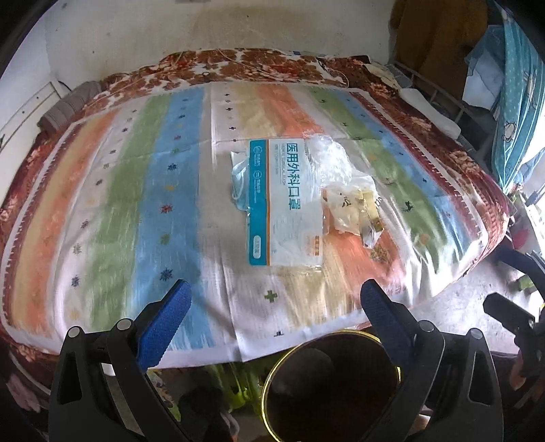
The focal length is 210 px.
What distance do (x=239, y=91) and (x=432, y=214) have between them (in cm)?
70.2

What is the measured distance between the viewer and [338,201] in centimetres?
27.4

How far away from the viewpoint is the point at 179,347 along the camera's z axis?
21.6 centimetres

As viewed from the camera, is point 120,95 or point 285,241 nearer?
point 285,241

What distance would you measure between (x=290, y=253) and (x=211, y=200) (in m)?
0.169

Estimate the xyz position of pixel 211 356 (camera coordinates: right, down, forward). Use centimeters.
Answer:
(-8.7, 17.7, 23.0)

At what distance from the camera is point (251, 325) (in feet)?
0.798

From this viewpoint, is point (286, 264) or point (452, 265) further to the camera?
point (452, 265)

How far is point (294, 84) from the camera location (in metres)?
0.719

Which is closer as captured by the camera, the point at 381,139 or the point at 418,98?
the point at 381,139

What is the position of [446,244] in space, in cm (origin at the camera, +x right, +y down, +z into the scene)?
(38.4, 4.5, 35.4)

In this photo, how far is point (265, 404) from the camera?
0.735ft

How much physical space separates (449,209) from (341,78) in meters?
0.828

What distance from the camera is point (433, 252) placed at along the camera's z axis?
34.2 centimetres

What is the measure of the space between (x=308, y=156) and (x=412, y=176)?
371 mm

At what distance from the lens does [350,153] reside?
1.557 ft

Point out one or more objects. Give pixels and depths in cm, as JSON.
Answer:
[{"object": "striped cloth", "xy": [164, 204], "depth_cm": 33.1}]

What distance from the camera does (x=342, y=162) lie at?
0.965 feet
